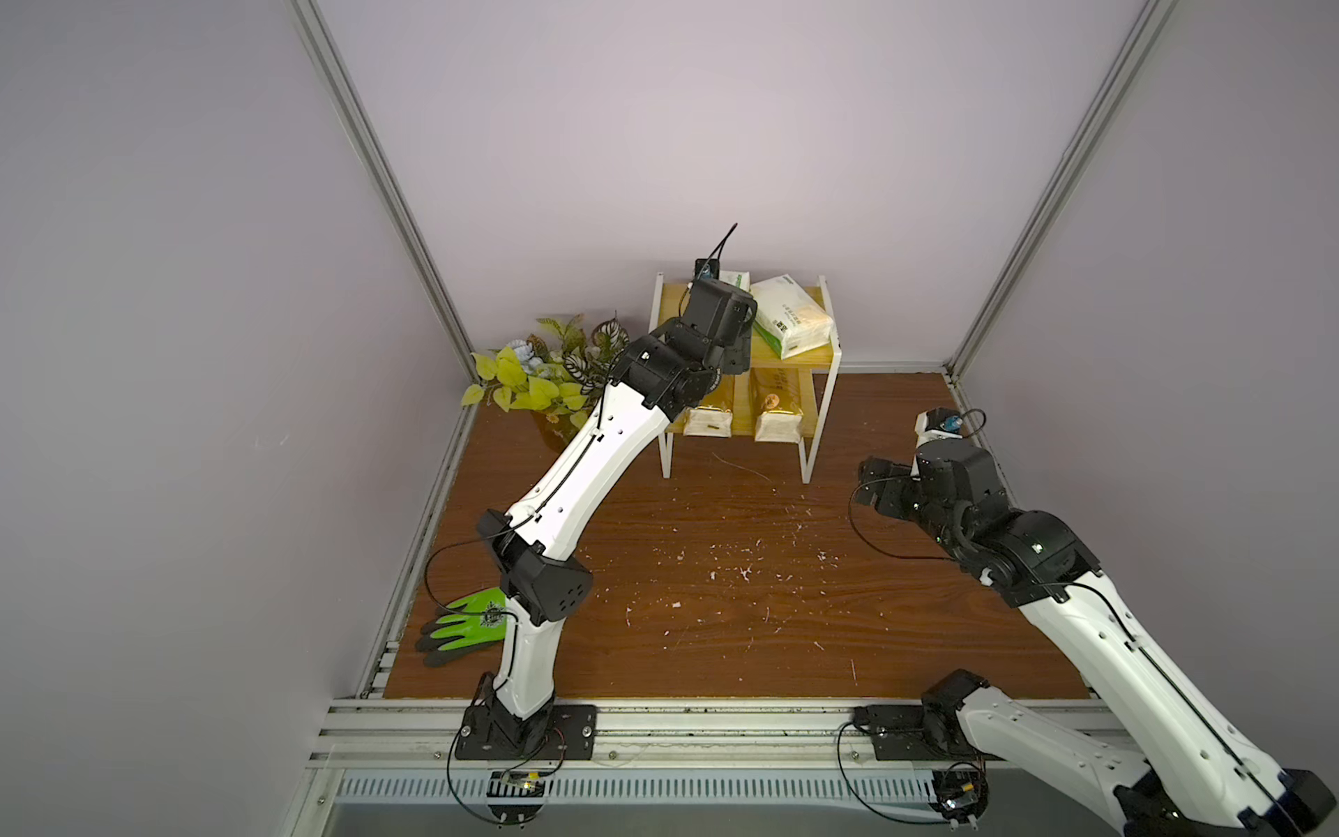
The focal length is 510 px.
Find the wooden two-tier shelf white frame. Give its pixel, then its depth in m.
(784, 400), 0.846 m
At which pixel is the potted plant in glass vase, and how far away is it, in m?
(548, 371), 0.937 m
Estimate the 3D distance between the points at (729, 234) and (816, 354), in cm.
30.7
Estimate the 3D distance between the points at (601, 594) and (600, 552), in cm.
7.7
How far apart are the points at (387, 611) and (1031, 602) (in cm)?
99.6
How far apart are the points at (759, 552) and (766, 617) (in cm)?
11.8
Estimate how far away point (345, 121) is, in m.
0.810
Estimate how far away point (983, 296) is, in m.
1.110
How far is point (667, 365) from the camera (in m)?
0.508
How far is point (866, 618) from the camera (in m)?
0.862
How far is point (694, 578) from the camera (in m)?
0.907
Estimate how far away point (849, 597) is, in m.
0.881
